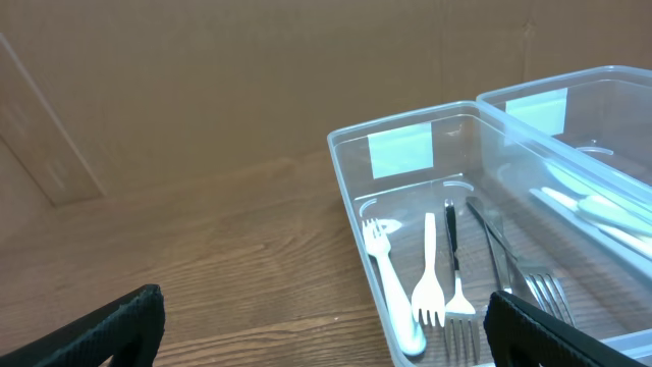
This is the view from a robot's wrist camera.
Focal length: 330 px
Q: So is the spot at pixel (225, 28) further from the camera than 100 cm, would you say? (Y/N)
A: N
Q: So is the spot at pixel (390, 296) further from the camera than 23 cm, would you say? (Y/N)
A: Y
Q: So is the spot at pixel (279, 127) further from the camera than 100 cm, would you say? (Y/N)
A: N
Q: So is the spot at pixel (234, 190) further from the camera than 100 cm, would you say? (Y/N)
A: N
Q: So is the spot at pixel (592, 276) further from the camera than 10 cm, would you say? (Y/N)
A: Y
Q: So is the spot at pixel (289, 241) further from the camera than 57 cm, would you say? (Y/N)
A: N
